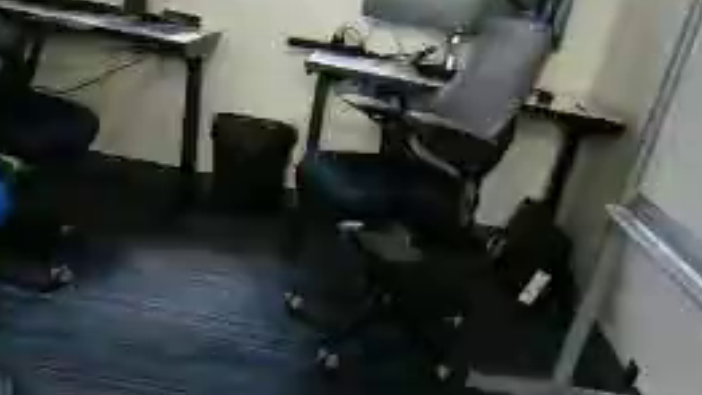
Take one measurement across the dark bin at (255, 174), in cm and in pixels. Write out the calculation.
Real size ≈ 40.5 cm
Endpoints: (255, 119), (255, 210)
Size in pixels = 210 - 119 = 91 px
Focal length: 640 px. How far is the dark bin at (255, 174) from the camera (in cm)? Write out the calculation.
Depth = focal length × real size / size in pixels = 640 × 40.5 / 91 = 284.8 cm
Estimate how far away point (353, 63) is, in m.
2.574
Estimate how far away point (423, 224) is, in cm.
184.4
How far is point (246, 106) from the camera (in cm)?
297.6
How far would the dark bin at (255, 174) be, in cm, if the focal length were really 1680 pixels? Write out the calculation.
Depth = focal length × real size / size in pixels = 1680 × 40.5 / 91 = 747.7 cm
